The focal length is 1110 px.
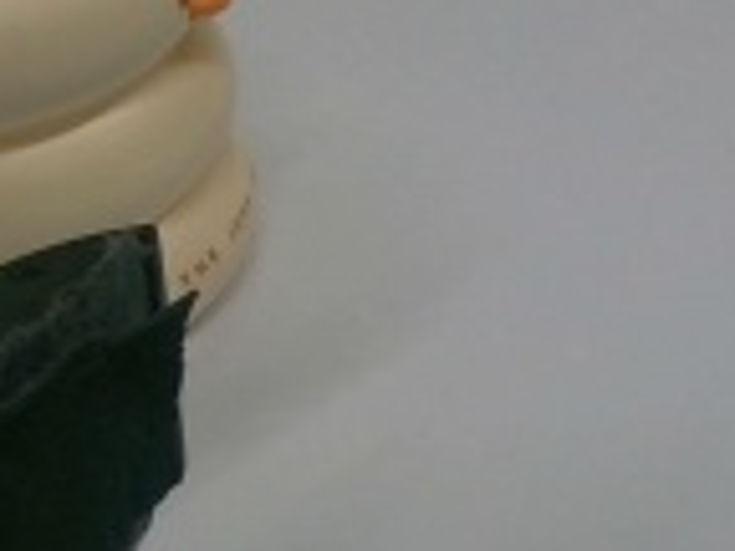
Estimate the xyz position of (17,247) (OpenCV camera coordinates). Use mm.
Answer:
(-64, -6, 231)

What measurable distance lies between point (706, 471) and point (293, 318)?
4.15 inches

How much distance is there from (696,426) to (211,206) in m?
0.12

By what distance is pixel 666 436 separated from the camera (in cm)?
24.2

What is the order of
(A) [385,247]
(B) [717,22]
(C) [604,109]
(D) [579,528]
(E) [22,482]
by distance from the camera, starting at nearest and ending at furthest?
(E) [22,482] → (D) [579,528] → (A) [385,247] → (C) [604,109] → (B) [717,22]

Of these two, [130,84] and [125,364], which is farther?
[130,84]

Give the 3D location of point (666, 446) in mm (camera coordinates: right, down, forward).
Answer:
(66, 38, 240)

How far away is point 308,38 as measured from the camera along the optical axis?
37.8 centimetres

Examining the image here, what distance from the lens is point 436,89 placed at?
351 mm

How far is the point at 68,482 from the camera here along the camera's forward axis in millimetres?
77

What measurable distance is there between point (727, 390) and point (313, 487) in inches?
3.72

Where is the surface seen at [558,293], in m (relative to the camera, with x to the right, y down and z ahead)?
(0.048, 0.005, 0.278)

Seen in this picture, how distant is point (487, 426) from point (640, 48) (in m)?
0.17

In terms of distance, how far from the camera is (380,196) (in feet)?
1.02

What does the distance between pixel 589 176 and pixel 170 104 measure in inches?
4.98

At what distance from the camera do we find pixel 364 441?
25.0cm

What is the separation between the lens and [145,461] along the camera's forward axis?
0.09m

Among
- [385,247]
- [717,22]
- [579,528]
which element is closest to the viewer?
[579,528]

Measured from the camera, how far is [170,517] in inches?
9.45

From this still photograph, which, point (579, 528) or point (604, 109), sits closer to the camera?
point (579, 528)

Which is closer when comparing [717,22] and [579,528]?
[579,528]

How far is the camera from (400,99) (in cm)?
34.8

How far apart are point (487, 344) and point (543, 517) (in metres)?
0.05
